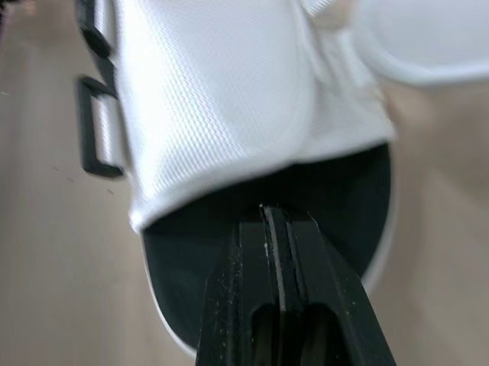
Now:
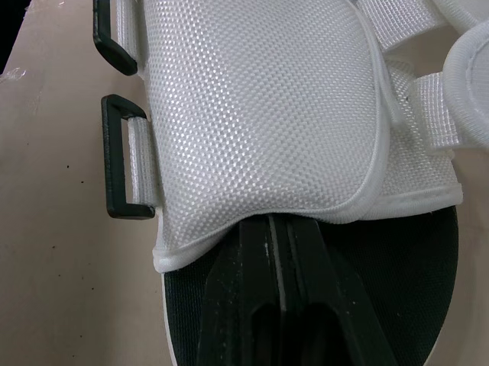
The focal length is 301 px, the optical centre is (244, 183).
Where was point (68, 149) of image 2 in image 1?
[56, 158]
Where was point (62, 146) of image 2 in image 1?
[50, 156]
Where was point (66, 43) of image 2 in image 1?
[43, 66]
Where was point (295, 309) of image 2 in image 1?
on the gripper
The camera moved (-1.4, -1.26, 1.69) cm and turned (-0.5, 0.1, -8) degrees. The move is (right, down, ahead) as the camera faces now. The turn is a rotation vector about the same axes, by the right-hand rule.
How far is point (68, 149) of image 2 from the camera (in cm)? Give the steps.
Same point in image 1: (56, 158)
Lens distortion: small
Corrected for the turn = (56, 158) rotated by (0.5, -0.1, 8) degrees = (61, 129)
Shift in y = 129 - 149 = -20 px
Pixels from centre = 129 - 183 = -54 px
Depth = (focal length * move down - pixels from centre * move ahead) / shift = (301 * (-1.26) - (-54) * 1.69) / (-20) = (-379.26 - (-91.26)) / (-20) = -288 / (-20) = 14.4 cm
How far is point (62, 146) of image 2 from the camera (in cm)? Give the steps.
Same point in image 1: (50, 156)
Lens distortion: small
Corrected for the turn = (50, 156) rotated by (0.5, -0.1, 8) degrees = (55, 126)
Shift in y = 126 - 146 = -20 px
Pixels from centre = 126 - 183 = -57 px
Depth = (focal length * move down - pixels from centre * move ahead) / shift = (301 * (-1.26) - (-57) * 1.69) / (-20) = (-379.26 - (-96.33)) / (-20) = -282.93 / (-20) = 14.1 cm
